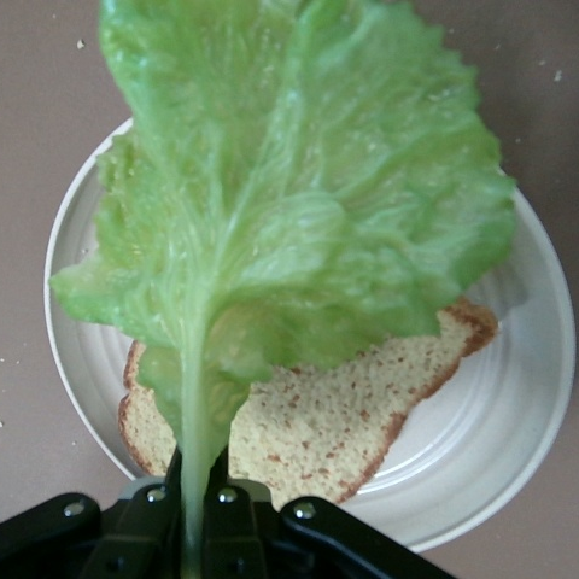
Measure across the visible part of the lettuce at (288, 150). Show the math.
Real size ≈ 10.9 cm
Opposite edges: (85, 320), (434, 28)
Size in the image = √((434 - 85)² + (320 - 28)²) = 455 px
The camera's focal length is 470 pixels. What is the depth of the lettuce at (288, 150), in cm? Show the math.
Depth = focal length · real size / size in the image = 470 · 10.9 / 455 = 11.3 cm
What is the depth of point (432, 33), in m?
0.106
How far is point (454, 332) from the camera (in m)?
0.158
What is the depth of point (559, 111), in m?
0.145
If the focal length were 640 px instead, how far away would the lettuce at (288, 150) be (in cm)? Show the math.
Depth = focal length · real size / size in the image = 640 · 10.9 / 455 = 15.3 cm
